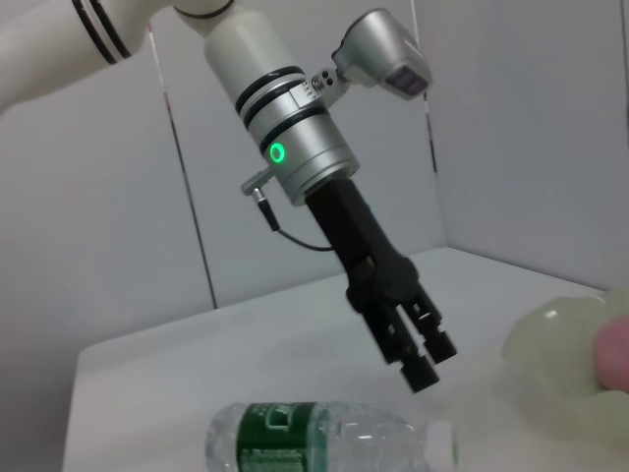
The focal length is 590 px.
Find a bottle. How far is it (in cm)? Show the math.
Pixel: (337, 437)
Edges: (207, 437), (453, 437)
Apparent size = 453 - 207 = 246 px
True size ≈ 18.2 cm
Distance = focal length × true size / apparent size = 590 × 18.2 / 246 = 43.7 cm
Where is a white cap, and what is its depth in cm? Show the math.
Pixel: (442, 447)
Edges: (426, 446), (457, 446)
Apparent size = 457 - 426 = 31 px
True size ≈ 2.0 cm
Distance = focal length × true size / apparent size = 590 × 2.0 / 31 = 38.1 cm
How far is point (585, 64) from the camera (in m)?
0.636
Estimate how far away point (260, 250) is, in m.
0.922
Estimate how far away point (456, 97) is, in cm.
87.3
